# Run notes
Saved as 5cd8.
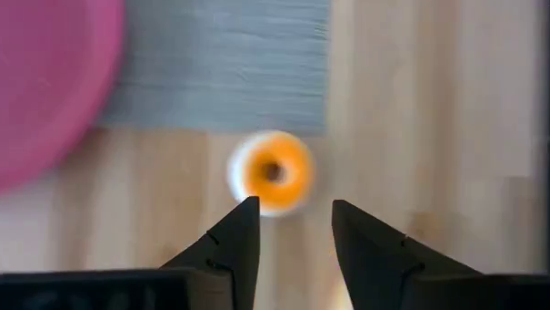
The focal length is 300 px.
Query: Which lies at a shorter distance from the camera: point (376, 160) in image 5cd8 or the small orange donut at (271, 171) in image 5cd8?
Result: the small orange donut at (271, 171) in image 5cd8
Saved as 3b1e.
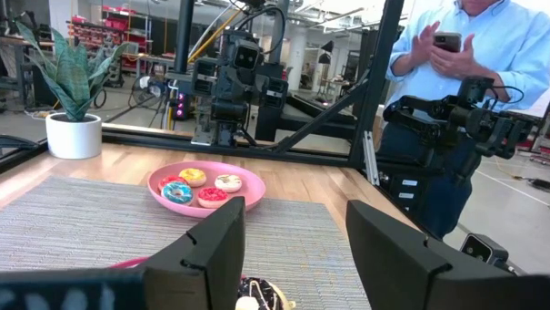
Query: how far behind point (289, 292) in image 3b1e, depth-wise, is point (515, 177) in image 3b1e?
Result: 301.6 cm
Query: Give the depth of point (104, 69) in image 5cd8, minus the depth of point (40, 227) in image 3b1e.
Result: -21.6 cm
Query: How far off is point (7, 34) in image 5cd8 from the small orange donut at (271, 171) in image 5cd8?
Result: 17.6 cm
